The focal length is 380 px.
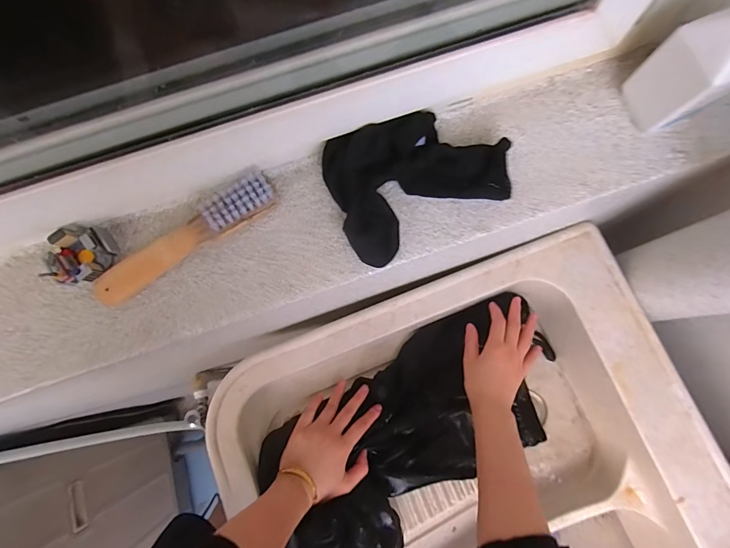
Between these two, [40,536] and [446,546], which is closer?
[446,546]

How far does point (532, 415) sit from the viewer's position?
0.586 metres

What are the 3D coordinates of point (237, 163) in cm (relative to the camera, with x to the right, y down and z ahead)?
(-13.0, -11.3, 38.7)

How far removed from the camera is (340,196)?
1.230 ft

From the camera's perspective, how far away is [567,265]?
20.49 inches

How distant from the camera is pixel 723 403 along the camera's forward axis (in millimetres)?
561

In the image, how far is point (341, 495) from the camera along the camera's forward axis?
0.480 m

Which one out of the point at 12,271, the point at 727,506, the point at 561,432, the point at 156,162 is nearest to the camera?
the point at 156,162

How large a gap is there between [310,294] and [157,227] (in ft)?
0.591

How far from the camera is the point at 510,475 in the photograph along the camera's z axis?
1.310 ft

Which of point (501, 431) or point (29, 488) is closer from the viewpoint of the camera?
point (501, 431)

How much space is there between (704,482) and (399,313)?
428 millimetres

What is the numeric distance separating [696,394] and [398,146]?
0.618 metres

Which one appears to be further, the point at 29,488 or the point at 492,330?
the point at 29,488

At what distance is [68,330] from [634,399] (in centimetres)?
66.9

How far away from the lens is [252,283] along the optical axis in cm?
39.2

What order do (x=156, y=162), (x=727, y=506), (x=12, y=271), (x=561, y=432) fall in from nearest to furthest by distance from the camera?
(x=156, y=162) < (x=12, y=271) < (x=727, y=506) < (x=561, y=432)

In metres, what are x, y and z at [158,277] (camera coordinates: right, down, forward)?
(-0.215, 0.004, 0.393)

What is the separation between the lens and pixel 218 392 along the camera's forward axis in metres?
0.495

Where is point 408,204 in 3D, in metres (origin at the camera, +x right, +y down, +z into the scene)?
(0.047, -0.075, 0.405)

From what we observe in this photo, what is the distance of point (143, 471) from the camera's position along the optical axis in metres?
0.928

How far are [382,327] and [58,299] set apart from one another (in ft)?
1.201

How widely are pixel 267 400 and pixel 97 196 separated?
32.9cm
